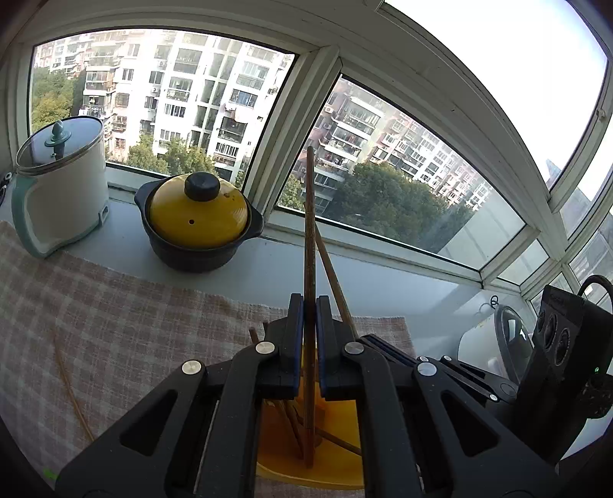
Prompt: Along the viewing direction, how far away is the spot at pixel [448, 302]? Use m. No need to be exact.
Response: 0.57

Prompt: What's the depth of the spot at pixel [358, 259] in this frame? Use m. No need to be exact.
Response: 0.52

Prompt: What is the depth separation between the spot at pixel [169, 96] and the spot at pixel [425, 242], the farther of the two? Use m. No need to be exact.
Response: 0.33

Prompt: Which object has the greater depth, the spot at pixel [485, 291] or the spot at pixel [426, 303]?
Response: spot at pixel [485, 291]

Prompt: What depth would a depth sensor at the camera report for the spot at pixel [283, 87]? Use m. No need to be exact.
Response: 0.31

